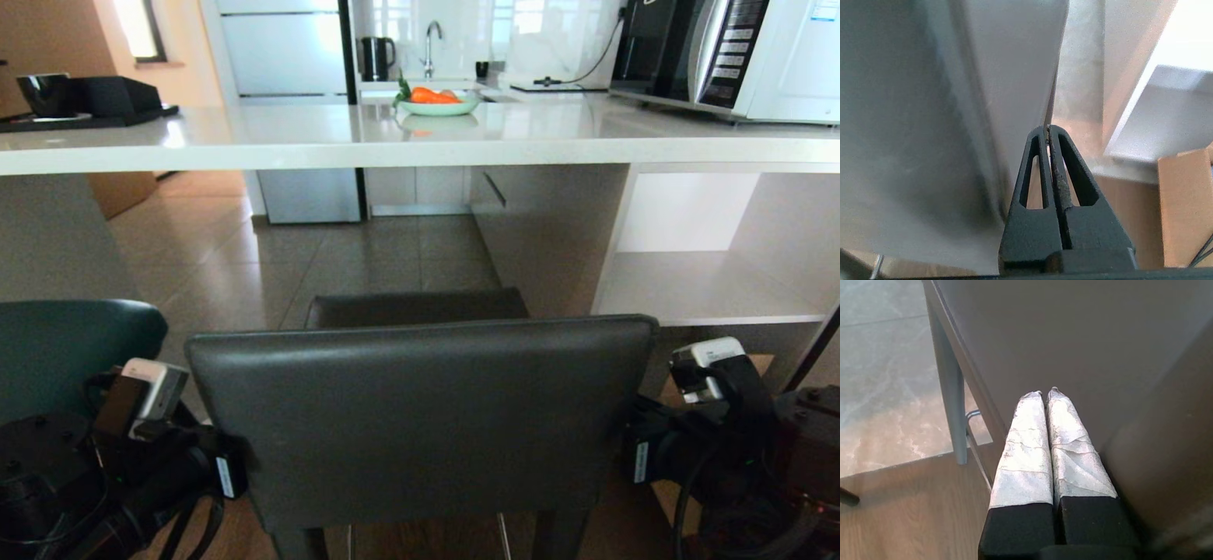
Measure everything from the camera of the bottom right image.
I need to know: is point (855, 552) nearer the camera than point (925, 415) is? Yes.
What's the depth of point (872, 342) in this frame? About 107.0 centimeters.
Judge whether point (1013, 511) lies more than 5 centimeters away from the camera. Yes.
